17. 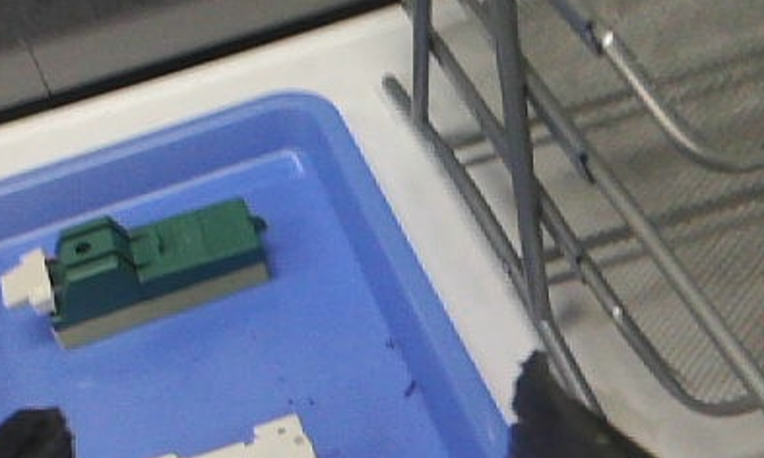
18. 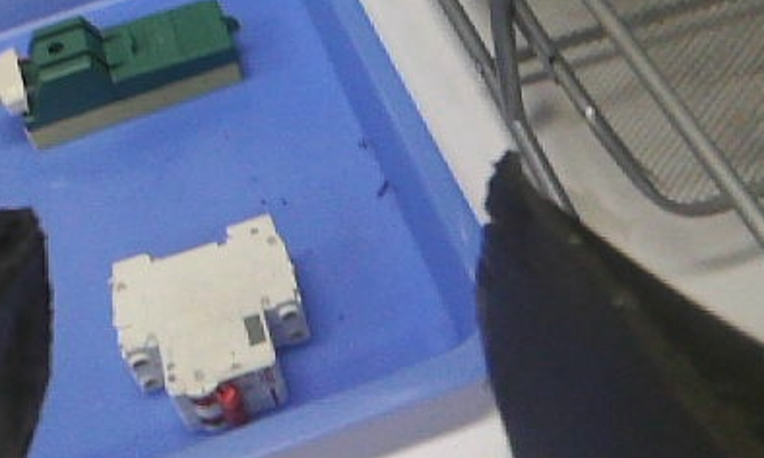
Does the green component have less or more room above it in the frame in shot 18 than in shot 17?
less
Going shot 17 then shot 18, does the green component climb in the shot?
yes
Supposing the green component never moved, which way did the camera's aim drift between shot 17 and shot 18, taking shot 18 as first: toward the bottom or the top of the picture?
the top
